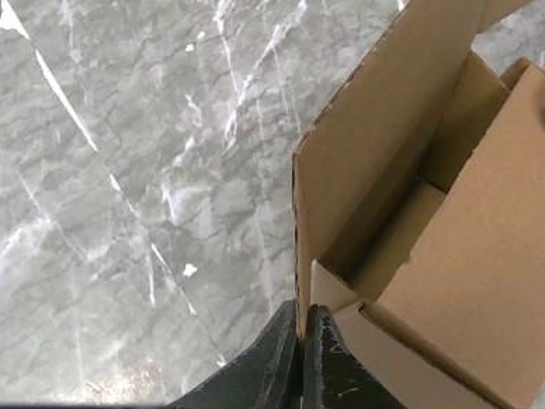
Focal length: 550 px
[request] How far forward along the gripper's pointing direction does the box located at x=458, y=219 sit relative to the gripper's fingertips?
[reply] 1.4 inches
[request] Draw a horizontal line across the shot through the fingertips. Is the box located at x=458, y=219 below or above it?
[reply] above
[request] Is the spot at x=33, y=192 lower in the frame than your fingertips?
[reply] no
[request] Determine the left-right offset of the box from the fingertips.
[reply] right 1.8 inches
